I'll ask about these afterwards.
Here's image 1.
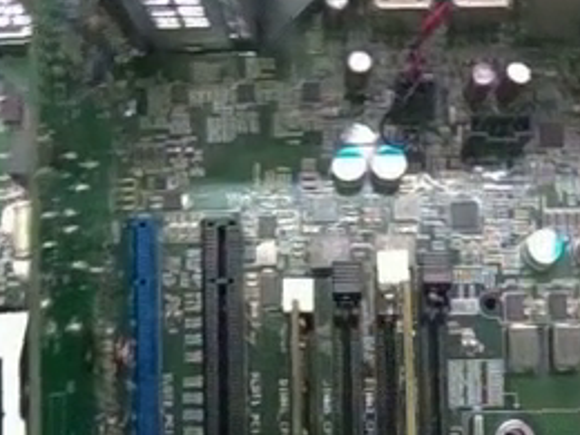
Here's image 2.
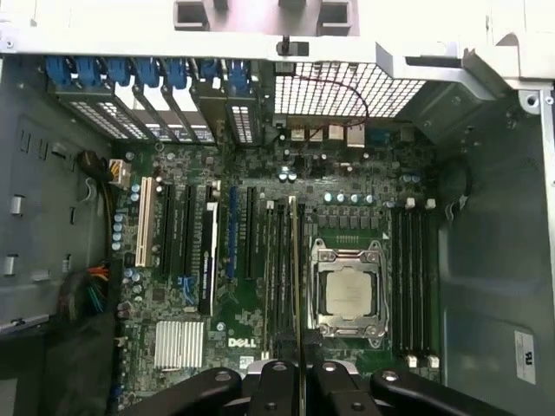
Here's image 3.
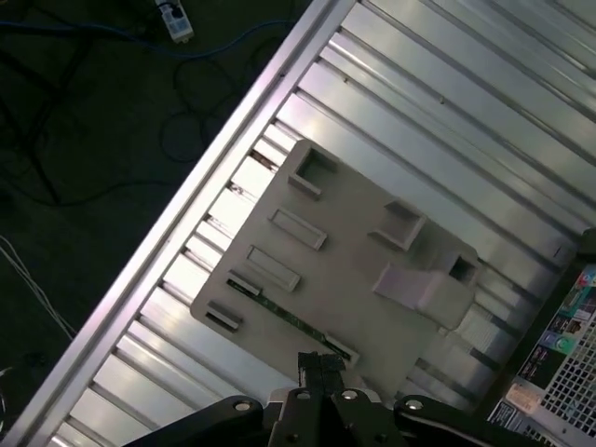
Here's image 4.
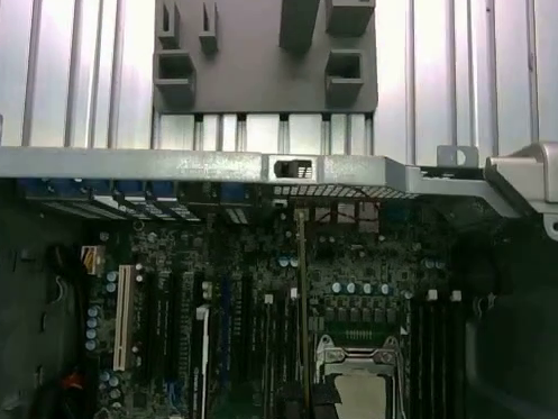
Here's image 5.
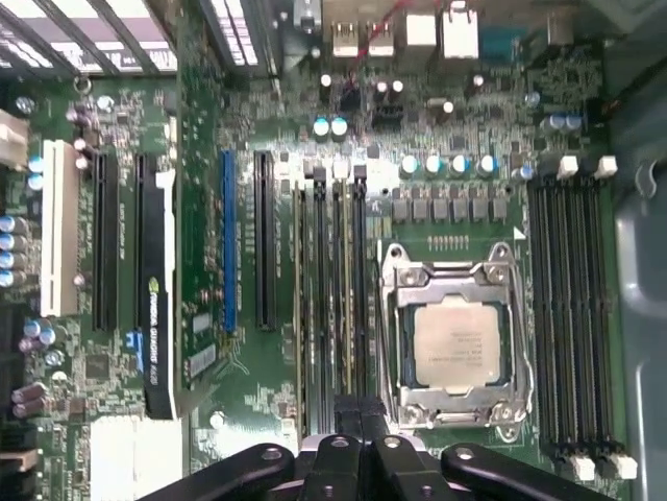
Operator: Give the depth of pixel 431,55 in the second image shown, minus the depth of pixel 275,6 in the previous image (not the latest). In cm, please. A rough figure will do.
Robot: -21 centimeters
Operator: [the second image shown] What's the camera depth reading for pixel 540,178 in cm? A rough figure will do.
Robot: 21 centimeters
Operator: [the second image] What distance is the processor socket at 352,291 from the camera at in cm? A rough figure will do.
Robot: 33 centimeters
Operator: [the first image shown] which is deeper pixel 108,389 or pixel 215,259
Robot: pixel 215,259
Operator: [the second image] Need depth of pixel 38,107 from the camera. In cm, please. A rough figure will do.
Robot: 23 centimeters
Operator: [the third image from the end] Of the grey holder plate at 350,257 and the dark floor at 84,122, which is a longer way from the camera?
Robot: the dark floor
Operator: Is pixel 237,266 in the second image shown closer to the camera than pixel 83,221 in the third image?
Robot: yep
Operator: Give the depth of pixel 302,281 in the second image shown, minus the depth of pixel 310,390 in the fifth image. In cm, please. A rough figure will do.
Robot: 12 centimeters
